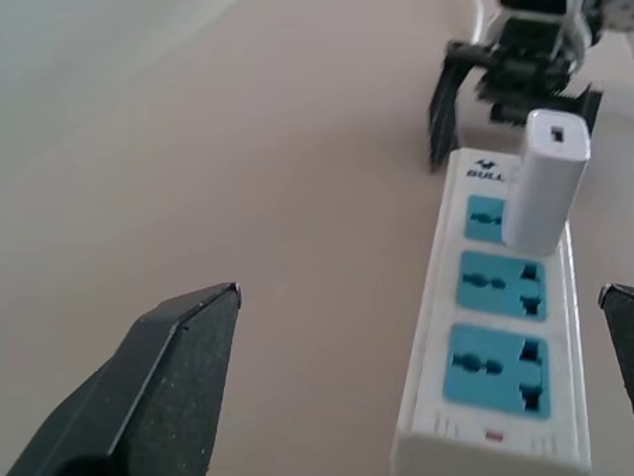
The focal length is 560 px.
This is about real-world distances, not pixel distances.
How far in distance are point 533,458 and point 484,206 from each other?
0.116 m

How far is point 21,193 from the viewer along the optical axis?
0.308 metres

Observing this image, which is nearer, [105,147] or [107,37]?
[105,147]

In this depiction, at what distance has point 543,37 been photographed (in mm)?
297

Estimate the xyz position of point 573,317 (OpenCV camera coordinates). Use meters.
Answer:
(0.090, 0.028, 0.185)

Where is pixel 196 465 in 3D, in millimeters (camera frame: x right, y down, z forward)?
(-17, 33, 80)

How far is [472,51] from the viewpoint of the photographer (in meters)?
0.319

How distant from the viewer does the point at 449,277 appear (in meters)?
0.201

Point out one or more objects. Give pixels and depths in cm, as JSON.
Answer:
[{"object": "strip", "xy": [497, 345], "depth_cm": 17.6}, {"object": "charger", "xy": [543, 182], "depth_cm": 19.2}]

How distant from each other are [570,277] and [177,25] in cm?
44.1

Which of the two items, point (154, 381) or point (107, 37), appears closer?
point (154, 381)

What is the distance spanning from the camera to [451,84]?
1.075 feet

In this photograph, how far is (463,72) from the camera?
32.7 cm

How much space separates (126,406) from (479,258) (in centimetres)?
16.7

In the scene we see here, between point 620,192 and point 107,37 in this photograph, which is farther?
point 107,37

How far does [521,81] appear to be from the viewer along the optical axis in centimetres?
31.1

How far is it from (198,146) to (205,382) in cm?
27.9

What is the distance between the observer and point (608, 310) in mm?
97
